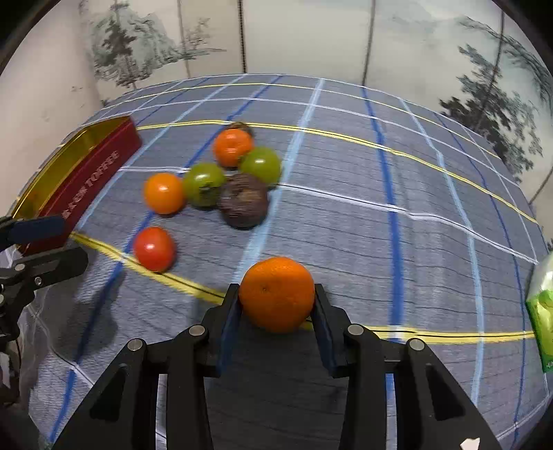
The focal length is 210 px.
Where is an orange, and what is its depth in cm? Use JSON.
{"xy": [277, 288], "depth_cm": 9.5}
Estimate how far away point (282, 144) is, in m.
0.23
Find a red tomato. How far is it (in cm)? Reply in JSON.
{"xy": [154, 249], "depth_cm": 12.3}
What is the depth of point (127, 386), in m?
0.04
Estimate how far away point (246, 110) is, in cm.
28.8
